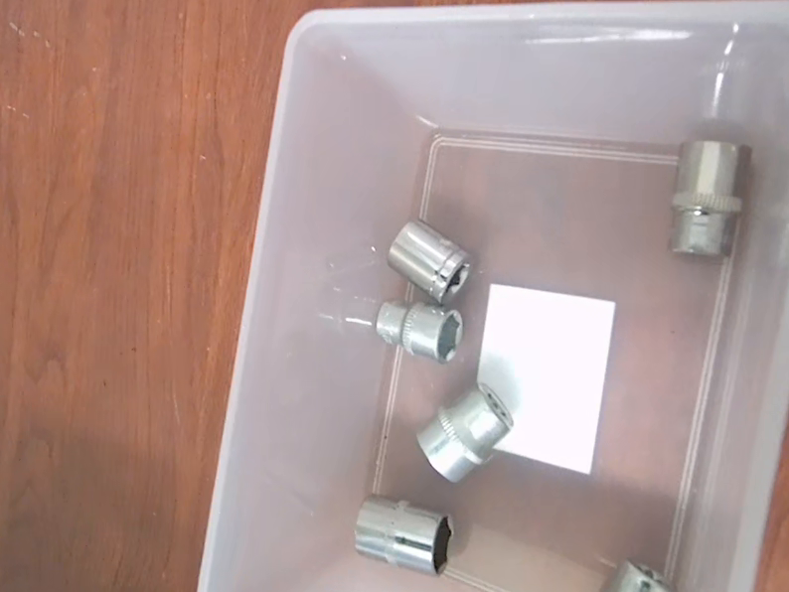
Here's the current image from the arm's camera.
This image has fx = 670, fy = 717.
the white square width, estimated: 3.6 cm
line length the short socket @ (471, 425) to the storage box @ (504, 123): 8.2 cm
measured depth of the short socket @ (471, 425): 19.4 cm
